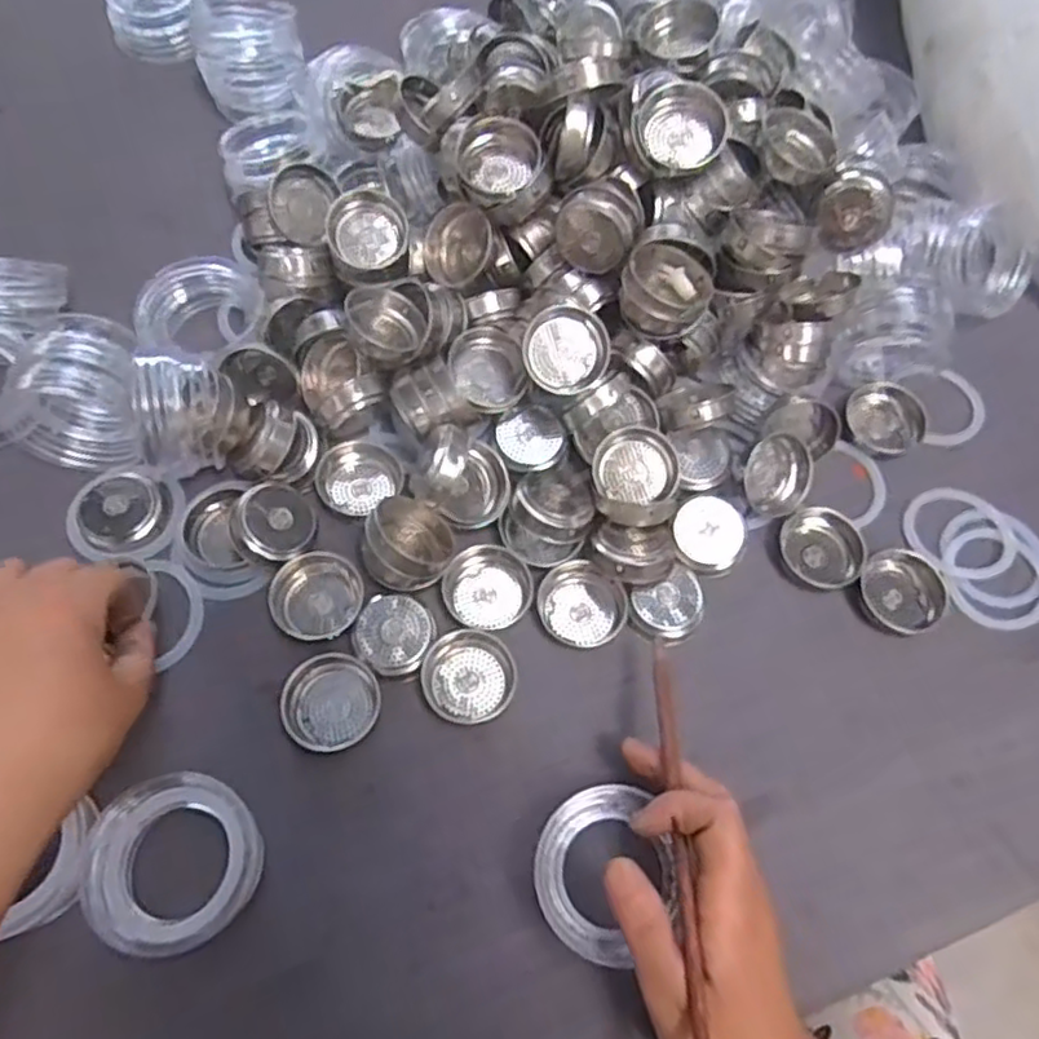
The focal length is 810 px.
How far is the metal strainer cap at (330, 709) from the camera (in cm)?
38.5
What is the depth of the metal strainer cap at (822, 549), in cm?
43.3
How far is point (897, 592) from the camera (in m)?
0.42
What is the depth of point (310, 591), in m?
0.40
